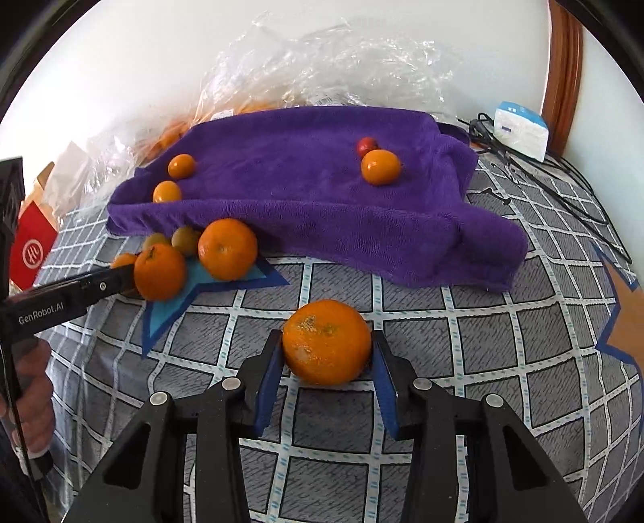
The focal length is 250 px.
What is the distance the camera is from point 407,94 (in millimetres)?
293

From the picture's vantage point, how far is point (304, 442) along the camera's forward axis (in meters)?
0.10

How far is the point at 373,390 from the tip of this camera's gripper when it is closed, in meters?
0.04

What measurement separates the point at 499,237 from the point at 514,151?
0.27 metres

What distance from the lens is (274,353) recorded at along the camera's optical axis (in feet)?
0.32

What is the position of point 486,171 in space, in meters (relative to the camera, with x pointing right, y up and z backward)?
(0.165, 0.106, -0.202)

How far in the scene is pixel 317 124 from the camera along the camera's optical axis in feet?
0.88

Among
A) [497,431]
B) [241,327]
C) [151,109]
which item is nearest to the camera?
[497,431]

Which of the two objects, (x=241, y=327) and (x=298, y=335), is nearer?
(x=298, y=335)

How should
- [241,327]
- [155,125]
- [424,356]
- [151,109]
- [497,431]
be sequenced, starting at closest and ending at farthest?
[497,431], [424,356], [241,327], [155,125], [151,109]

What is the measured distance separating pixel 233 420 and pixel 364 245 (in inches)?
4.38

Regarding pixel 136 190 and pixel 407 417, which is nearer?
pixel 407 417

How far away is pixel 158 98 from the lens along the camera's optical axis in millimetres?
348

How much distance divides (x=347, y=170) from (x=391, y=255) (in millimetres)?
113

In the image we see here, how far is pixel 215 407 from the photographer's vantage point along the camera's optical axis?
6.3cm

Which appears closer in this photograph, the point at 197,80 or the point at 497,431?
the point at 497,431

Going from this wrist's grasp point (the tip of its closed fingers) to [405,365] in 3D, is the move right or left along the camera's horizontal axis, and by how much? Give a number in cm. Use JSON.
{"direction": "right", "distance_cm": 3.0}

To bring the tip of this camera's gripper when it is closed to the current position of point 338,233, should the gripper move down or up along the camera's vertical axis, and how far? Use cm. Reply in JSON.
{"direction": "up", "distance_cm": 6.0}

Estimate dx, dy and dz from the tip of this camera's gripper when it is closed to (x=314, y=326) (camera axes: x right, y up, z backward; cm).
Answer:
(-0.6, 1.5, 2.7)

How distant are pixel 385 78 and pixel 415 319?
356 mm

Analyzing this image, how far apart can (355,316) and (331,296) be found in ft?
0.12

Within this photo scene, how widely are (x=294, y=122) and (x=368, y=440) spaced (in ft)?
1.08

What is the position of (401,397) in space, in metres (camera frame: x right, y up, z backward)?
(0.024, -0.041, -0.072)

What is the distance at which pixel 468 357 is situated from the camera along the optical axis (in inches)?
4.37

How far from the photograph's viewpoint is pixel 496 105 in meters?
0.31

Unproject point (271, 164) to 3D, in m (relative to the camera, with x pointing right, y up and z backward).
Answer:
(-0.058, 0.113, -0.236)

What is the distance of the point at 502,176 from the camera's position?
20.2cm
